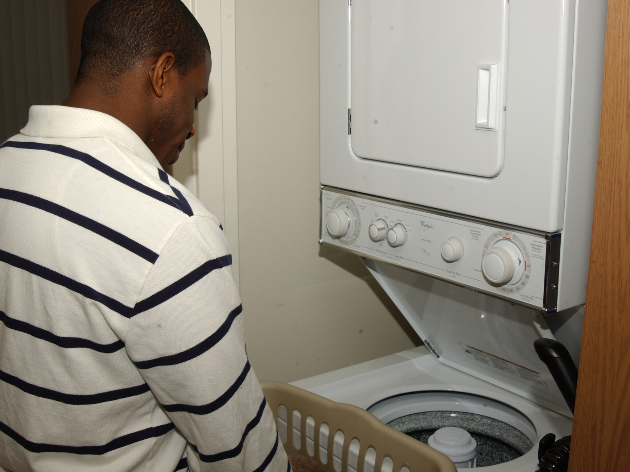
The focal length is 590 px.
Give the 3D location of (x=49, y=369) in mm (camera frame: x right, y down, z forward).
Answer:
(-358, 180, 806)

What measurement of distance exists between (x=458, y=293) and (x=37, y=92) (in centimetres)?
282

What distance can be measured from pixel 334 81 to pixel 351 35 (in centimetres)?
11

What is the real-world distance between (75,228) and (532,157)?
71cm

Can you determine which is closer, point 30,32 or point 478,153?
point 478,153

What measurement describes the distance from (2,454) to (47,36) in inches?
113

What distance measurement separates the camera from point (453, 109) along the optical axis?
3.58ft

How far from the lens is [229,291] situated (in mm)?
824

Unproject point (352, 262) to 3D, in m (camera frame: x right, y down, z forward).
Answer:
(0.12, 0.08, 1.89)

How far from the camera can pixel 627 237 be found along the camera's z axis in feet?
2.53

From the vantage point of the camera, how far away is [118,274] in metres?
0.75

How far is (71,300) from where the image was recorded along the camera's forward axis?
2.52ft

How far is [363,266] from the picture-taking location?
6.27 ft

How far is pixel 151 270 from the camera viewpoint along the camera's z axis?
2.46 feet

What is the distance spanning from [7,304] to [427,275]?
784 mm

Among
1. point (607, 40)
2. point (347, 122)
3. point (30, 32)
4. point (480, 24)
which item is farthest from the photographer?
point (30, 32)

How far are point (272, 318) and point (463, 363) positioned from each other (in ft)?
1.86

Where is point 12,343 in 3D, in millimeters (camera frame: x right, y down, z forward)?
(-415, 147, 820)

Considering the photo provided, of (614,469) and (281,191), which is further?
(281,191)

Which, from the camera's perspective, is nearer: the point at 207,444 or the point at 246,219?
the point at 207,444

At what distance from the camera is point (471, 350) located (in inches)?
62.3

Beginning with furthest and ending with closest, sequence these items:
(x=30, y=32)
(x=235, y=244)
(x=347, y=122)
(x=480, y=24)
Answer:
(x=30, y=32) > (x=235, y=244) > (x=347, y=122) > (x=480, y=24)

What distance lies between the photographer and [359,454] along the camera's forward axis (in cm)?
132
